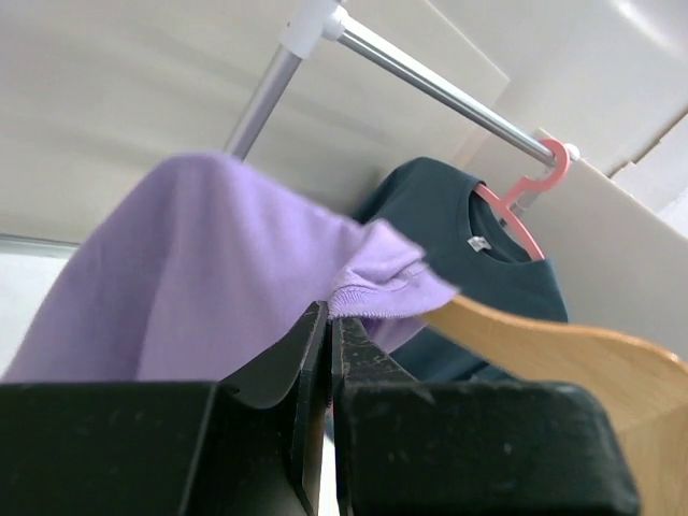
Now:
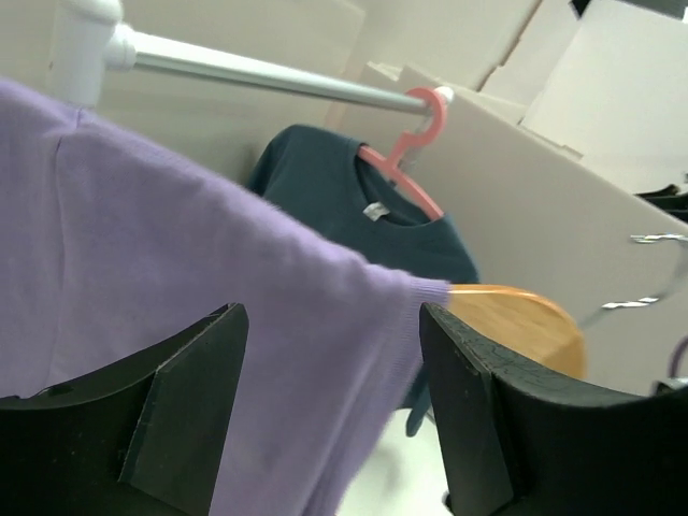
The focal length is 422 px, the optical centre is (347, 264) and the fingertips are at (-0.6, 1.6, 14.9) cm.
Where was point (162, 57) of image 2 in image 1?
[359, 38]
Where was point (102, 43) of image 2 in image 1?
[327, 14]
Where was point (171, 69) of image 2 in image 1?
[362, 48]
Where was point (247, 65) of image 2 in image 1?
[418, 68]
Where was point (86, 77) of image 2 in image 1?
[309, 34]
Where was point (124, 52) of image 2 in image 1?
[337, 25]
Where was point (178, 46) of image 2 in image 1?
[371, 35]
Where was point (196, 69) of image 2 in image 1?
[379, 54]
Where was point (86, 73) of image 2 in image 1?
[310, 31]
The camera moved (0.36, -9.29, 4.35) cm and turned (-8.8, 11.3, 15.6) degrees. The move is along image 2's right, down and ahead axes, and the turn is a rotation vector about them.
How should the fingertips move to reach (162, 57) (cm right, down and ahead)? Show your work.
In image 1: (359, 38)
Lens distortion: small
With the camera's turn undone = (359, 38) rotated by (8.8, -11.3, -15.6) degrees = (193, -44)
Parallax in y = -44 - 57 = -101 px
Pixels from centre = -44 - 264 = -308 px
Depth = (focal length · move down - pixels from centre · move ahead) / parallax = (422 · (-9.29) - (-308) · 4.35) / (-101) = (-3920.38 - (-1339.8)) / (-101) = -2580.58 / (-101) = 25.6 cm
Right of the camera ≈ -11.3 cm
Down from the camera ≈ -12.6 cm
Offset = (right, down, depth) - fingertips = (-11.3, -12.6, 25.6) - (-0.6, 1.6, 14.9) = (-10.7, -14.2, 10.7) cm
If I closed now, would that point be between the fingertips? no
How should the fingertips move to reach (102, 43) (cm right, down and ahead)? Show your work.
In image 1: (327, 14)
Lens distortion: small
With the camera's turn undone = (327, 14) rotated by (8.8, -11.3, -15.6) degrees = (146, -68)
Parallax in y = -68 - 43 = -111 px
Pixels from centre = -68 - 264 = -332 px
Depth = (focal length · move down - pixels from centre · move ahead) / parallax = (422 · (-9.29) - (-332) · 4.35) / (-111) = (-3920.38 - (-1444.2)) / (-111) = -2476.18 / (-111) = 22.3 cm
Right of the camera ≈ -13.1 cm
Down from the camera ≈ -11.8 cm
Offset = (right, down, depth) - fingertips = (-13.1, -11.8, 22.3) - (-0.6, 1.6, 14.9) = (-12.5, -13.4, 7.4) cm
If I closed now, would that point be between the fingertips? no
